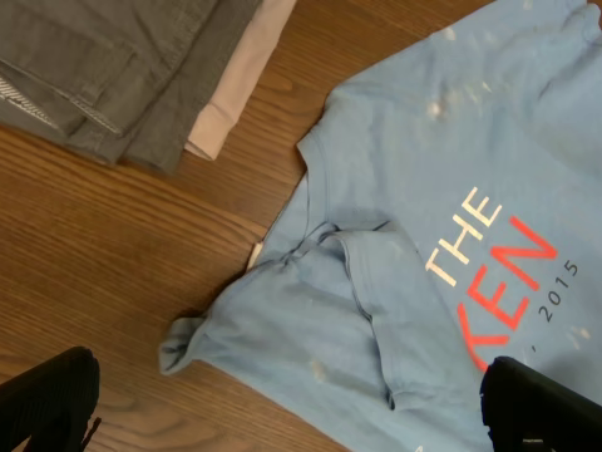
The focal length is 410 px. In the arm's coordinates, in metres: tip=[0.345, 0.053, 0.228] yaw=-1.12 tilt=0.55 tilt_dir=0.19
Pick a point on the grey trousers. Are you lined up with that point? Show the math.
Grey trousers: pixel (89, 70)
Going straight down, the gripper lands at: (247, 291)
Error right in the picture ≈ -0.101 m
Error up in the picture ≈ 0.140 m
Picture right, in the arm's axes = (cos(yaw), sin(yaw)) = (cos(-1.12), sin(-1.12)) = (0.436, -0.900)
Picture up, in the arm's axes = (-sin(yaw), cos(yaw)) = (0.900, 0.436)
Move = error right × picture right + error up × picture up = -0.101 × (0.436, -0.900) + 0.140 × (0.900, 0.436) = (0.082, 0.152) m
Goal = tip + move = (0.345, 0.053) + (0.082, 0.152) = (0.427, 0.205) m
Distance to move = √(0.082² + 0.152²) = 0.173 m
Lined up (within 0.02 m)? 0.173 ≥ 0.02, so no
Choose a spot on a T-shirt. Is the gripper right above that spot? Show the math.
T-shirt: pixel (472, 245)
Going straight down, the gripper lands at: (247, 291)
Error right in the picture ≈ 0.195 m
Error up in the picture ≈ 0.039 m
Picture right, in the arm's axes = (cos(yaw), sin(yaw)) = (cos(-1.12), sin(-1.12)) = (0.436, -0.900)
Picture up, in the arm's axes = (-sin(yaw), cos(yaw)) = (0.900, 0.436)
Move = error right × picture right + error up × picture up = 0.195 × (0.436, -0.900) + 0.039 × (0.900, 0.436) = (0.120, -0.158) m
Goal = tip + move = (0.345, 0.053) + (0.120, -0.158) = (0.465, -0.105) m
Distance to move = √(0.120² + (-0.158)²) = 0.198 m
Lined up (within 0.02 m)? 0.198 ≥ 0.02, so no
